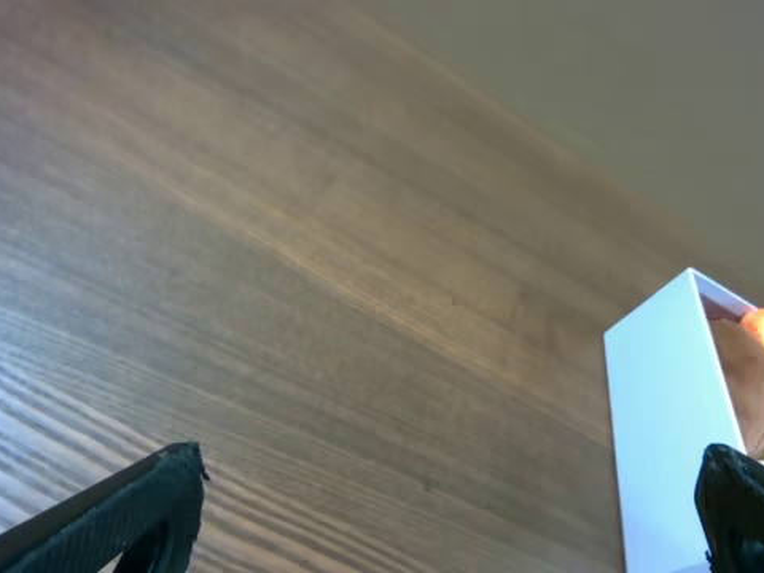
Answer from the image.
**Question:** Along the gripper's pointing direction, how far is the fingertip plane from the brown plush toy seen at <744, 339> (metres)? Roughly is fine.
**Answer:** 0.22 metres

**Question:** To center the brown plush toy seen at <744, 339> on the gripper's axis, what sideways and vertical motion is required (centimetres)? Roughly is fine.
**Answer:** right by 19 centimetres / down by 11 centimetres

